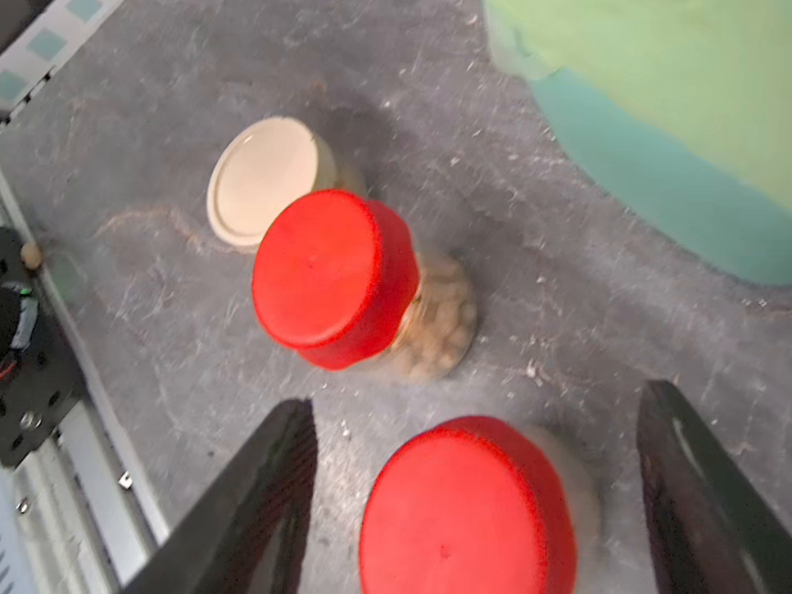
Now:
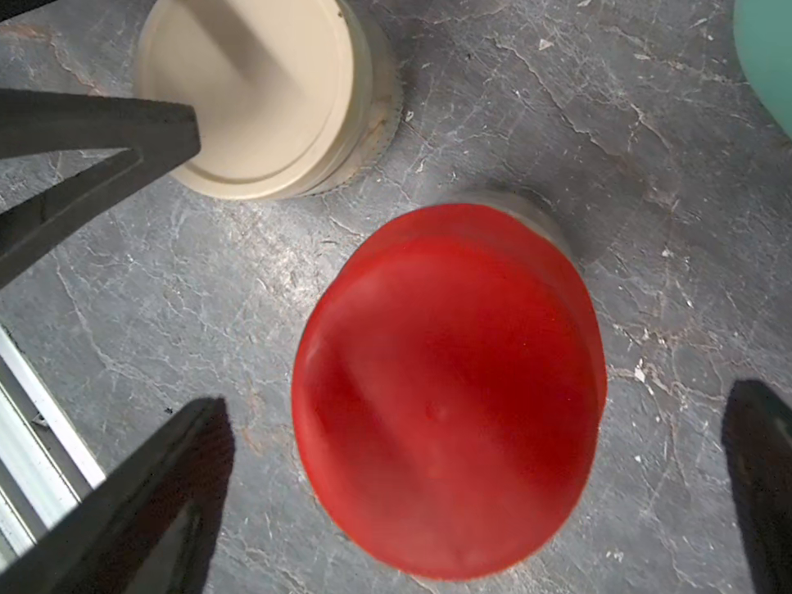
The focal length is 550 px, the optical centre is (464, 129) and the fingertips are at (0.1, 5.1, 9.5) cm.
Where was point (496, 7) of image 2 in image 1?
[425, 145]
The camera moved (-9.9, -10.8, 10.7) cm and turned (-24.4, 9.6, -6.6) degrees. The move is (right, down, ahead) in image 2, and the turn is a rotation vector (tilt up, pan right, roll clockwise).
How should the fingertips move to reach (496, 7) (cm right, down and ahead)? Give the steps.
In image 1: (425, 145)
Lens distortion: small
Without the rotation = (425, 145) rotated by (24.4, -9.6, 6.6) degrees = (334, -116)
Parallax in x = 334 - 496 = -162 px
Pixels from centre = 334 - 464 = -130 px
Depth = (focal length · move right - pixels from centre · move ahead) / parallax = (550 · (-9.9) - (-130) · 10.7) / (-162) = (-5445 - (-1391)) / (-162) = -4054 / (-162) = 25.0 cm
Right of the camera ≈ 1.4 cm
Down from the camera ≈ -5.1 cm
From the fingertips = (right, down, depth) - fingertips = (1.4, -5.1, 25.0) - (0.1, 5.1, 9.5) = (1.3, -10.2, 15.5) cm
Between the fingers? no
